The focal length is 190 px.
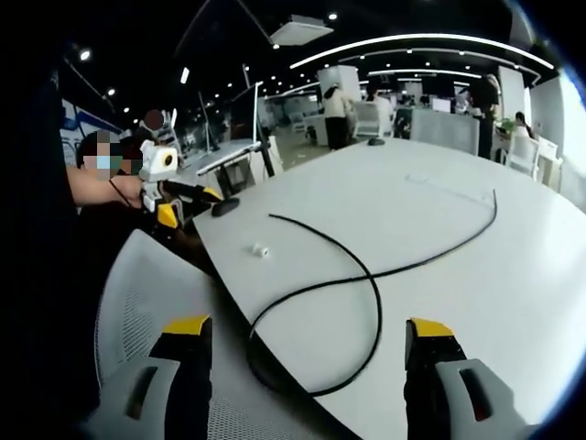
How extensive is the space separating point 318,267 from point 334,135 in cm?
376.8

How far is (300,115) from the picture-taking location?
477.9 cm

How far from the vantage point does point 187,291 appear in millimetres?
303

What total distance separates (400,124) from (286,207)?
275.7 cm

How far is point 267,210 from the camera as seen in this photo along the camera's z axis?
52.4cm

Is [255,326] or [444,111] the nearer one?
[255,326]

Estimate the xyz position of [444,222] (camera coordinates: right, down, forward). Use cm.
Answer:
(30.9, -1.2, 33.9)

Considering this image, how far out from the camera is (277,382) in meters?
0.184

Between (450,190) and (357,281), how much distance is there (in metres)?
0.431

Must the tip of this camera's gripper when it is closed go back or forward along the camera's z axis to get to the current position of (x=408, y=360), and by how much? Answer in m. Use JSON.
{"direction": "back", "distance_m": 0.058}

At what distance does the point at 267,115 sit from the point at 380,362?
220.06 inches

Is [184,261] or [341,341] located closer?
[341,341]

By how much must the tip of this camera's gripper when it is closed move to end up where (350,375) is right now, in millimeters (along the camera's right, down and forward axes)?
(50, 104, 42)

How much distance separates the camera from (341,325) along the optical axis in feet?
0.739

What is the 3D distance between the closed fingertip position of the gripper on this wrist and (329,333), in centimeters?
12.3

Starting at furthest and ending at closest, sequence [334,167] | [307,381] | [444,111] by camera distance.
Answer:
[444,111]
[334,167]
[307,381]

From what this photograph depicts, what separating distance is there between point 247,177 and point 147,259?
2100 millimetres

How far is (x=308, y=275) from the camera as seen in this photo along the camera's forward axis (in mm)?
311

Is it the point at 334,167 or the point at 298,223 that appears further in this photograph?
the point at 334,167

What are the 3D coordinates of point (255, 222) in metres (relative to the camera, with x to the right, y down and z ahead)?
(-0.120, -0.014, 0.484)

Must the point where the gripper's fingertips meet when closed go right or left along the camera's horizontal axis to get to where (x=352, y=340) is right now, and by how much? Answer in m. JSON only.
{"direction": "right", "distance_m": 0.057}

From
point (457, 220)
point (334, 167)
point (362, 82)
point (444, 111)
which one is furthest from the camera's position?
point (362, 82)

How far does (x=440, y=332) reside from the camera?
6.8 centimetres

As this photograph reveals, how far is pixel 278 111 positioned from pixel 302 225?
5342mm

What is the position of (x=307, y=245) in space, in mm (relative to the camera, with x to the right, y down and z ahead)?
(10, 33, 373)

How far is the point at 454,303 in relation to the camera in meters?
0.197

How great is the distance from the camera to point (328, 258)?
333 millimetres
